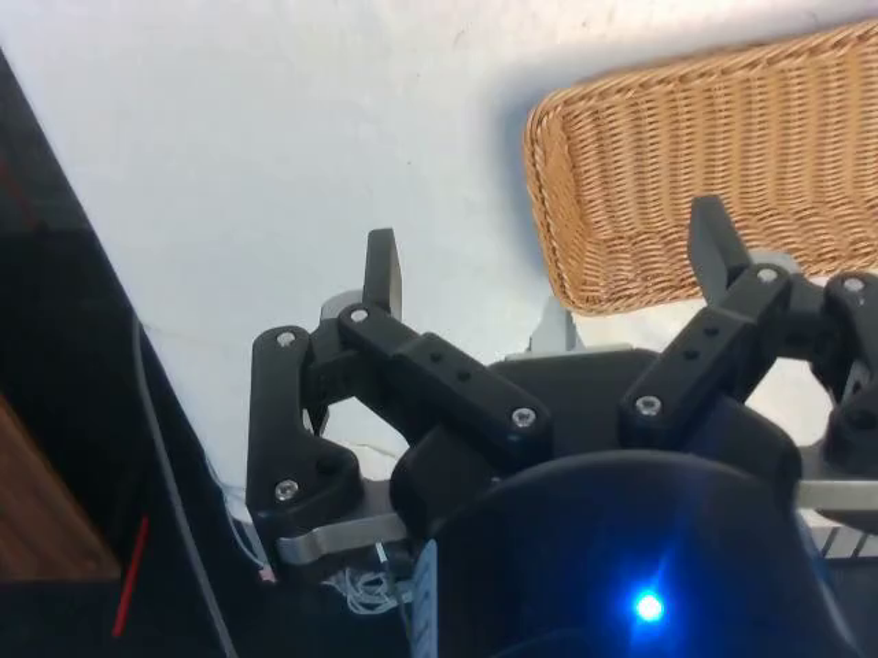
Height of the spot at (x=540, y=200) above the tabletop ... 64 millimetres
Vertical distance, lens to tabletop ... 523 millimetres
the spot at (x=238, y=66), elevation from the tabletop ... 0 millimetres
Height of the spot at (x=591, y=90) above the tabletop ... 61 millimetres
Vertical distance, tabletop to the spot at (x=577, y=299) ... 66 millimetres
